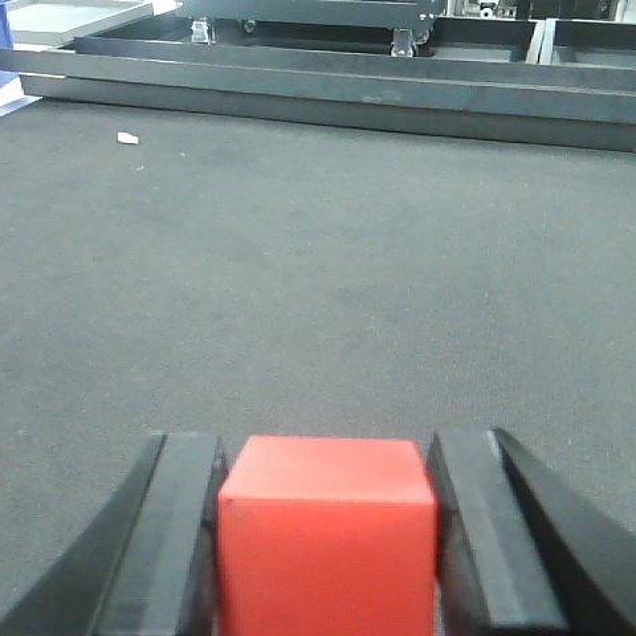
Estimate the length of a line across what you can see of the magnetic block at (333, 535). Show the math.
Physical size ≈ 3.1 cm
Edge pixels: (219, 535), (435, 535)
Apparent size = 435 - 219 = 216 px
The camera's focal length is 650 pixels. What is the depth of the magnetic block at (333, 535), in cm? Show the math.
Depth = focal length · physical size / apparent size = 650 · 3.1 / 216 = 9.3 cm
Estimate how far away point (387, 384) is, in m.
0.520
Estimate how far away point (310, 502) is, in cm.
9.5
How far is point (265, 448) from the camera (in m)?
0.110
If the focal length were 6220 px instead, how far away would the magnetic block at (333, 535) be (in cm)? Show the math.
Depth = focal length · physical size / apparent size = 6220 · 3.1 / 216 = 89.3 cm
